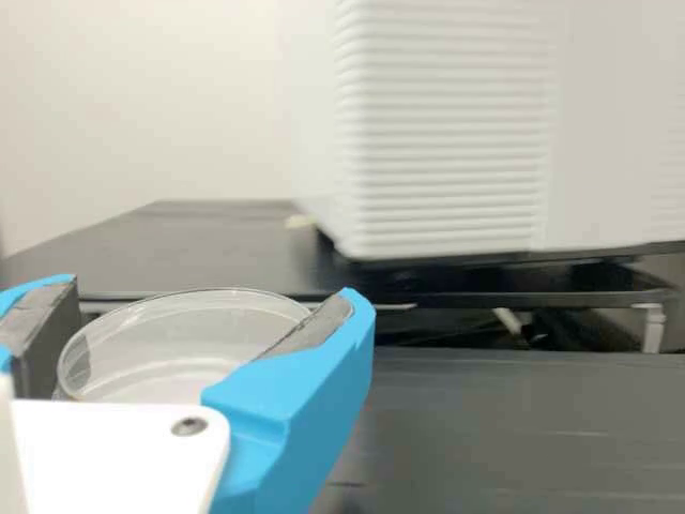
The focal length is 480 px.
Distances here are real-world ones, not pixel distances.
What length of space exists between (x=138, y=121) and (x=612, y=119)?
2.852ft

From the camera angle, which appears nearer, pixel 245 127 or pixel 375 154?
pixel 375 154

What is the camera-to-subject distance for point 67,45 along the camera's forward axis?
2.955 ft

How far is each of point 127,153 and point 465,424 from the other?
93.0cm

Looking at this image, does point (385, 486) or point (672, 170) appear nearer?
point (385, 486)

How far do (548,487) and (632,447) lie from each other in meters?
0.046

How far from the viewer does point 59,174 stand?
0.966 m

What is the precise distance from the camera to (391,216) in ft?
0.977

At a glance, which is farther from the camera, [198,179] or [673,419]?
[198,179]

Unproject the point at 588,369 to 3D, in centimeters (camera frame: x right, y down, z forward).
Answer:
(12.5, 5.8, 24.8)

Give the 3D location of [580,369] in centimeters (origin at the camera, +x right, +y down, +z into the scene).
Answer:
(12.2, 5.8, 24.8)

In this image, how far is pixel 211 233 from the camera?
2.013 ft

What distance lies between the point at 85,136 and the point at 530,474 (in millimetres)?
1009

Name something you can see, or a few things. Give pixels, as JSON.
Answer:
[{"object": "dish", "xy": [177, 337]}]

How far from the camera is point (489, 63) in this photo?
0.922ft

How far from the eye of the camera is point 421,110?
283mm

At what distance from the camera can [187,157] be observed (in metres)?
0.957

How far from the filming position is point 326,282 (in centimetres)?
40.2
